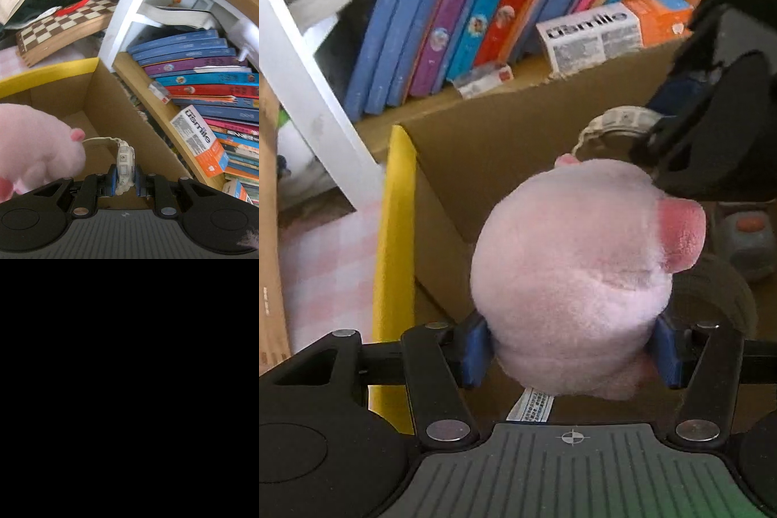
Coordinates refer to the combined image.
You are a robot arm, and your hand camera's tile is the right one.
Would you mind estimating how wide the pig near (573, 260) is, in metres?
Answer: 0.056 metres
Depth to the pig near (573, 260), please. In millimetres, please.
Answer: 107 millimetres
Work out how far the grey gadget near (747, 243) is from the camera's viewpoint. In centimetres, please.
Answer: 22.4 centimetres
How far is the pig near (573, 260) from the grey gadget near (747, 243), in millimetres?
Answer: 152 millimetres
